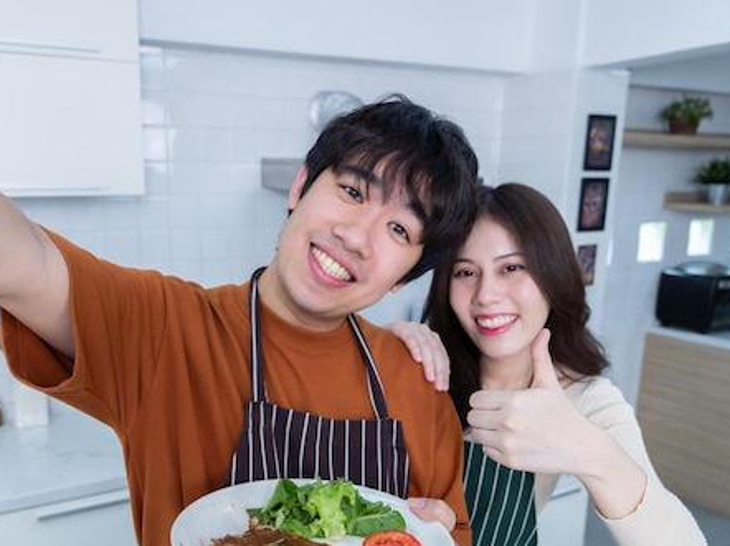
viewer distance to the green lettuce:
0.9 metres
viewer distance to the spot at pixel (x=103, y=503):
1.5 metres
viewer distance to the spot at pixel (x=53, y=207):
1.8 metres
